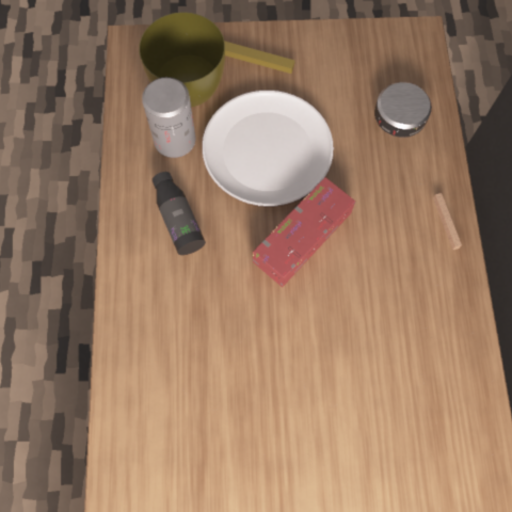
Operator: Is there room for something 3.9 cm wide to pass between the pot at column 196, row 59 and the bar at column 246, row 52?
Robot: no
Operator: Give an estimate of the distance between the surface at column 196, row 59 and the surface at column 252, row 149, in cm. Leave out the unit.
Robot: 19.3
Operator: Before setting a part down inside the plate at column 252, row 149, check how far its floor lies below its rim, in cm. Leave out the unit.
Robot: 1.5
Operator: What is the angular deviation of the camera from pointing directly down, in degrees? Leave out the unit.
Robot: 20
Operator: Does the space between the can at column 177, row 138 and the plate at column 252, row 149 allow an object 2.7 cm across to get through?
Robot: no
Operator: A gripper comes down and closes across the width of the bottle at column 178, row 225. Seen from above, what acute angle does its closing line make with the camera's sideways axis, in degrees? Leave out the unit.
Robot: 25
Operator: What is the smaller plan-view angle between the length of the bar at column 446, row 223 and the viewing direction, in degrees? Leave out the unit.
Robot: 15
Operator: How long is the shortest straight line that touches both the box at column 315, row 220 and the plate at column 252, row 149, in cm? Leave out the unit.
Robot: 0.6
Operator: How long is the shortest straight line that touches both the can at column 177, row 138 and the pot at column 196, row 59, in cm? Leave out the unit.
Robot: 1.3
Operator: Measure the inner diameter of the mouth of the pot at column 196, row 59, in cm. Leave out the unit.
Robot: 12.8
